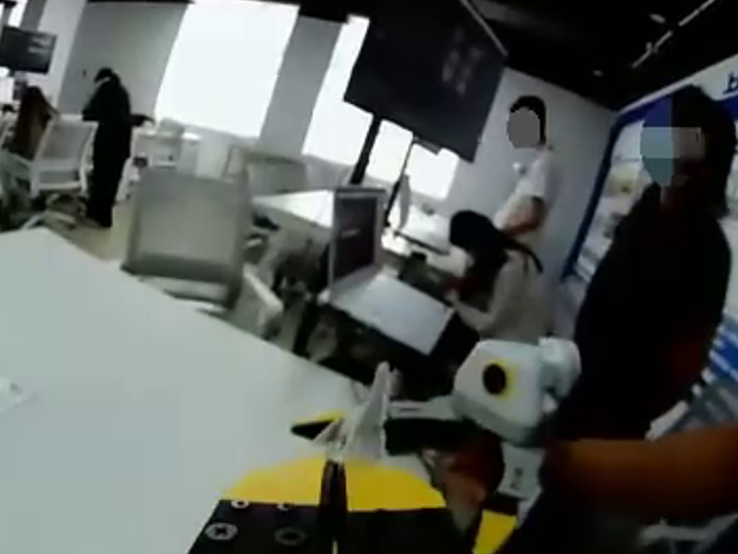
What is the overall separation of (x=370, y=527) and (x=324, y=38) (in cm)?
478.2

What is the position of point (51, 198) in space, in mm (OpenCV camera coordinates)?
(-2281, -535, 2541)

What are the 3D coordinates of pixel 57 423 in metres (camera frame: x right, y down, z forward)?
(-0.409, 0.205, 0.458)

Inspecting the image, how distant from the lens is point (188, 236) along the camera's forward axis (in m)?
1.460

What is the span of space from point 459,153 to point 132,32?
17.432ft

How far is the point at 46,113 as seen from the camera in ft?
7.159

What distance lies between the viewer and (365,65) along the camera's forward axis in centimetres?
68.2

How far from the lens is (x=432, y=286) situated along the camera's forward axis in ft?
6.112

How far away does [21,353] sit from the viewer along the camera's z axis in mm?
535

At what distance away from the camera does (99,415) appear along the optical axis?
20.19 inches

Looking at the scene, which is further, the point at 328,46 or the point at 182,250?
the point at 328,46

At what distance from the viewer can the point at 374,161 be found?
414.0 centimetres

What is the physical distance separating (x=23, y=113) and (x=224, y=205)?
2.058 m

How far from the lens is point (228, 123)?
443.6 cm

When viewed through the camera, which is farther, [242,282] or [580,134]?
[580,134]

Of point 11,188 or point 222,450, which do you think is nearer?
point 222,450

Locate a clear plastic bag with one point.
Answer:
(365, 419)

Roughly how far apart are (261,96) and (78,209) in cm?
233.6
